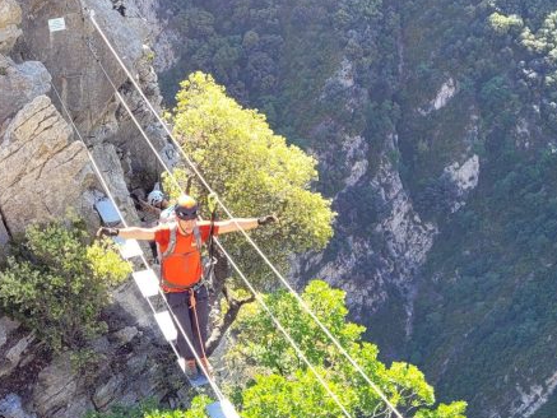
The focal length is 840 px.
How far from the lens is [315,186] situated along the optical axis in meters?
78.6

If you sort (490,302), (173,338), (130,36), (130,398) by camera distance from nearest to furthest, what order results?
1. (173,338)
2. (130,398)
3. (130,36)
4. (490,302)

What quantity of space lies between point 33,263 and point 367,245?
206ft

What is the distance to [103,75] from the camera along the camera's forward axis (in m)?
22.4

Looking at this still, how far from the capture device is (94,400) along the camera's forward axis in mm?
19931

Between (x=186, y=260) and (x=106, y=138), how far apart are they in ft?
26.5

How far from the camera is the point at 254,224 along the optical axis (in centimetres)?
1486

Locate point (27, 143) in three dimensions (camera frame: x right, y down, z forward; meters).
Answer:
(-5.84, -1.53, 19.25)

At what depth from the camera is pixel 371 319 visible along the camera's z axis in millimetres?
77535

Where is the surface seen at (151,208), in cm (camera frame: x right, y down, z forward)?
(-340, -2, 2228)

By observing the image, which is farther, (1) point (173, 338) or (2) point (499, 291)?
(2) point (499, 291)

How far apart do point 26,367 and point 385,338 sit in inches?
2359

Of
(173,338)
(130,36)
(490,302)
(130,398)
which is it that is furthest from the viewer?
(490,302)

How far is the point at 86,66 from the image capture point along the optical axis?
72.8ft

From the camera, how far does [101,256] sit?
19.1m

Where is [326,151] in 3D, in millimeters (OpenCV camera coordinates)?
(4555, -5497, 80076)

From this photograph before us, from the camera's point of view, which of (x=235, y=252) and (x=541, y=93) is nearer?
(x=235, y=252)

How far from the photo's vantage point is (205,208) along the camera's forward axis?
76.0 ft

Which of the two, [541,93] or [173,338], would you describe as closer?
[173,338]

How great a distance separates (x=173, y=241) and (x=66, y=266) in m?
4.53

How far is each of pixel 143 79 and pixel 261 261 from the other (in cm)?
647

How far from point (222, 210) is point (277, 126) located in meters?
56.0

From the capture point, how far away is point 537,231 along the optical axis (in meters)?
75.5
